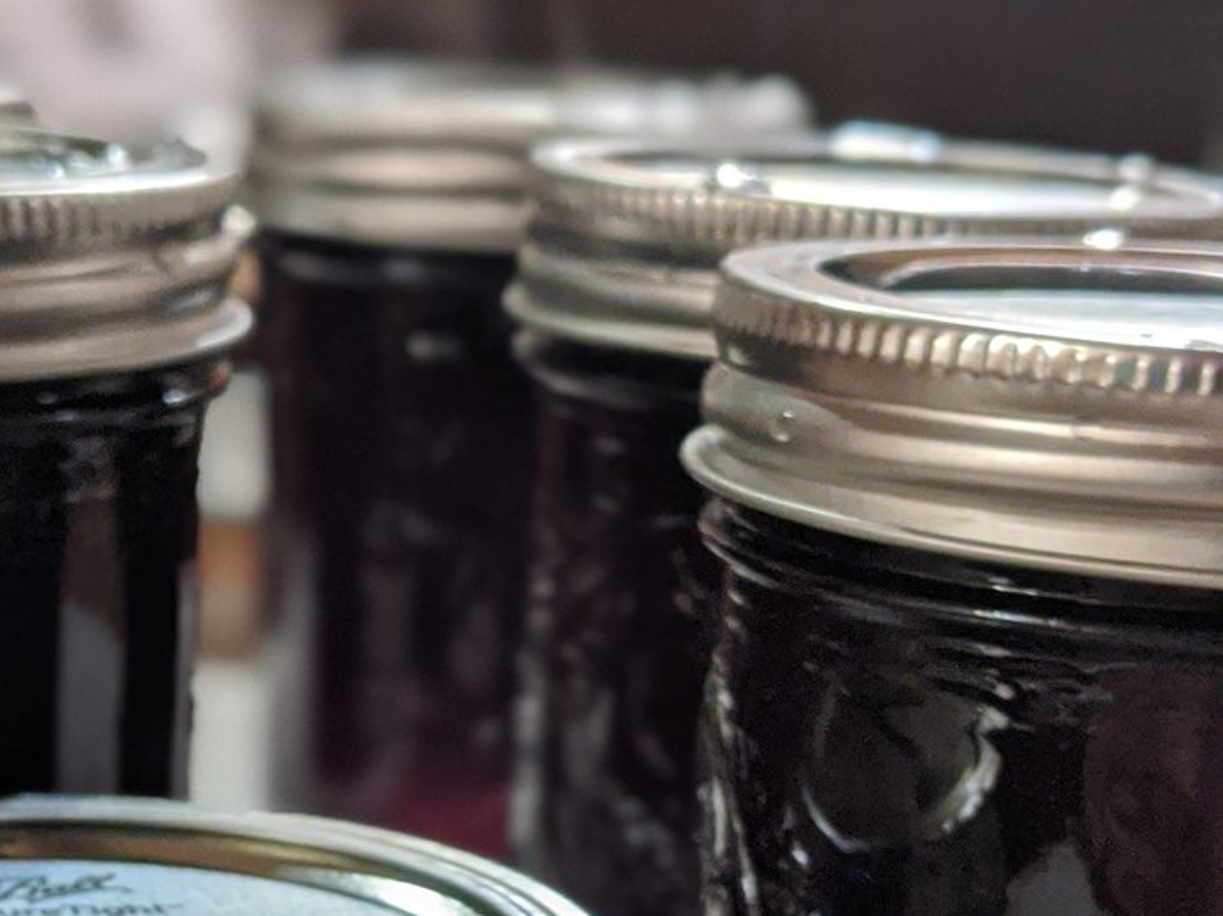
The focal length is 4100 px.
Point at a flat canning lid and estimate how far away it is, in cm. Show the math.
Position in the image: (466, 144)
Endpoints: (253, 172), (799, 97)
Span in the image = √((799 − 253)² + (172 − 97)²) = 551 px
True span ≈ 6.9 cm
Depth = focal length × true span ÷ span in the image = 4100 × 6.9 ÷ 551 = 51.3 cm
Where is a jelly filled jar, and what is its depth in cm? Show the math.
Position in the image: (417, 414)
Endpoints: (361, 818), (463, 67)
Span in the image = √((463 − 361)² + (818 − 67)²) = 758 px
True span ≈ 9.6 cm
Depth = focal length × true span ÷ span in the image = 4100 × 9.6 ÷ 758 = 51.9 cm
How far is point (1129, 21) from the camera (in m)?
0.686
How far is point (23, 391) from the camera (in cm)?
41.1
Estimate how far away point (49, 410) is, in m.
0.413
